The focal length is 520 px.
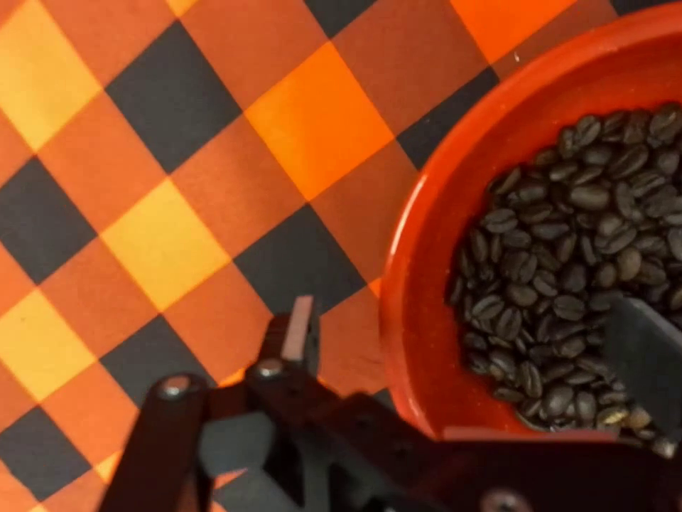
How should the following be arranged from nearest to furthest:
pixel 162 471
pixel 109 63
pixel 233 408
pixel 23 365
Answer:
pixel 162 471
pixel 233 408
pixel 109 63
pixel 23 365

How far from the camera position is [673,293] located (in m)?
0.155

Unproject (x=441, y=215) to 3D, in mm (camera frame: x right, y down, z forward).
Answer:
(31, -12, 158)

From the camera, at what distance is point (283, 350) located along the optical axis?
128mm

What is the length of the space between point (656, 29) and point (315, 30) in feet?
0.355

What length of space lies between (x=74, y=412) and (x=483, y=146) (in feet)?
0.718

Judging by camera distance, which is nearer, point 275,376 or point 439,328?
point 275,376

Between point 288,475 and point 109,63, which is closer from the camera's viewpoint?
point 288,475

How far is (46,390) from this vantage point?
0.807 ft

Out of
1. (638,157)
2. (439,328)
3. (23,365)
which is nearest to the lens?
(638,157)

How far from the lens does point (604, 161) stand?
6.38 inches

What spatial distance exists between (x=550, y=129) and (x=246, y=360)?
14.9cm

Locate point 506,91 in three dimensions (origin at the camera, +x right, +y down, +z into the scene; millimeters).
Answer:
(42, -42, 131)

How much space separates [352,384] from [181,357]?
0.076m

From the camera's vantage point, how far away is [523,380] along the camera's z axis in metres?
0.175

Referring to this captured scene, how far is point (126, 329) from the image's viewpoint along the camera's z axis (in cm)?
23.0

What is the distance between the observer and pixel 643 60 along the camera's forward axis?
0.137m

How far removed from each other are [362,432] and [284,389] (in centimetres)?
2.6

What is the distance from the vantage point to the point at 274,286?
8.38 inches

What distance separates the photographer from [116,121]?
0.673ft

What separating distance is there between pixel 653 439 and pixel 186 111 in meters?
0.199

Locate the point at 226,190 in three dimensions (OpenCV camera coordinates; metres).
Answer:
(-0.044, -0.026, 0.205)

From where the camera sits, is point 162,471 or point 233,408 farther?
point 233,408
